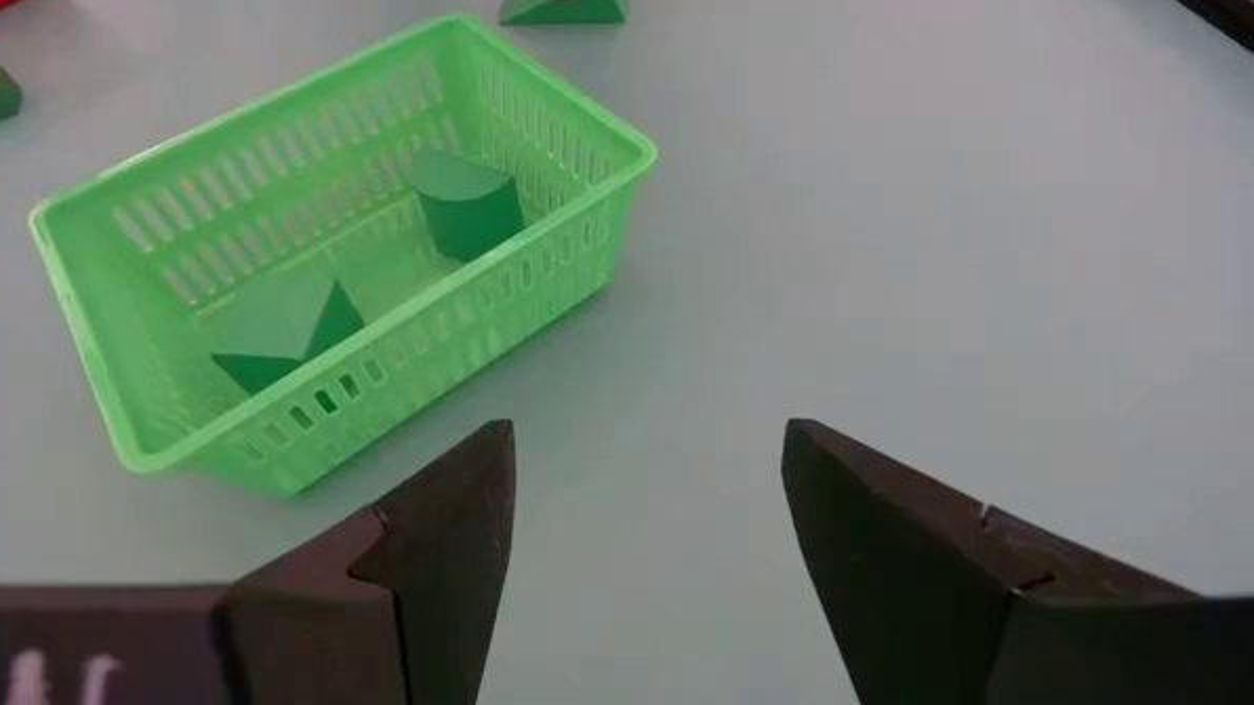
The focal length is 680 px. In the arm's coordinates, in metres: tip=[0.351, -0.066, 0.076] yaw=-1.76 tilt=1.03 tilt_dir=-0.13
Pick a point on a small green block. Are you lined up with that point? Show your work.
Small green block: at (289, 318)
Going straight down, the gripper lands at: (655, 599)
Error right in the picture: about -0.099 m
Error up in the picture: about 0.067 m
Picture right, in the arm's axes = (cos(yaw), sin(yaw)) = (cos(-1.76), sin(-1.76)) = (-0.188, -0.982)
Picture up, in the arm's axes = (-sin(yaw), cos(yaw)) = (0.982, -0.188)
Move = error right * picture right + error up * picture up = -0.099 * (-0.188, -0.982) + 0.067 * (0.982, -0.188) = (0.084, 0.085) m
New position = tip + move = (0.351, -0.066) + (0.084, 0.085) = (0.435, 0.019) m
Length of the move = sqrt(0.084^2 + 0.085^2) = 0.120 m
Lined up (within 0.02 m)? 0.120 >= 0.02, so no
